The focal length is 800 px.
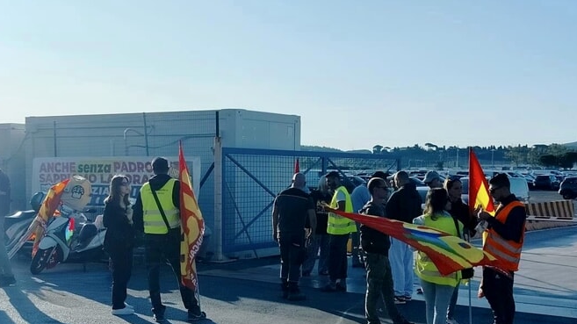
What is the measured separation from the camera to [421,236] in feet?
25.0

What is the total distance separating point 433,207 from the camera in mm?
7863

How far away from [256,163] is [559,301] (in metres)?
6.43

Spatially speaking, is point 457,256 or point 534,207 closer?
point 457,256

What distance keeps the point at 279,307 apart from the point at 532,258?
7.83 metres

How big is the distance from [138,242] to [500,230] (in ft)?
16.3

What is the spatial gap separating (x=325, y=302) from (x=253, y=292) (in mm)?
1221

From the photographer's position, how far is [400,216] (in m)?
8.52

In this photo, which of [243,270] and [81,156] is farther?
[81,156]

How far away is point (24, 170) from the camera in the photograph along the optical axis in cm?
1901

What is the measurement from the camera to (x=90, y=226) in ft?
43.2

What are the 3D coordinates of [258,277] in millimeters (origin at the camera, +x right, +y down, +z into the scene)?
(-474, 1836, 12561)

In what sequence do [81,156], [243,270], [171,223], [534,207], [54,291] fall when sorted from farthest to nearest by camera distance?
[534,207] > [81,156] > [243,270] > [54,291] > [171,223]

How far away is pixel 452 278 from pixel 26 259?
9.26m

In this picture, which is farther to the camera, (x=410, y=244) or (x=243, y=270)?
(x=243, y=270)

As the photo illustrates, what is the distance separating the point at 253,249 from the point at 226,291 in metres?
3.92

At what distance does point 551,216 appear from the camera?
1089 inches

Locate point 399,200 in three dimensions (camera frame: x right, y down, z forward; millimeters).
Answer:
(1168, 415, 8550)

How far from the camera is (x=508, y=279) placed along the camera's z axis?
321 inches

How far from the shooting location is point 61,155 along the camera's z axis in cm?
1822

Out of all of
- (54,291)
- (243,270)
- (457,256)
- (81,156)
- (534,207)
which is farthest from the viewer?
(534,207)

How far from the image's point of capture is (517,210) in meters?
8.22

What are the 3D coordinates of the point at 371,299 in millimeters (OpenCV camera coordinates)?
(872, 1462, 8453)
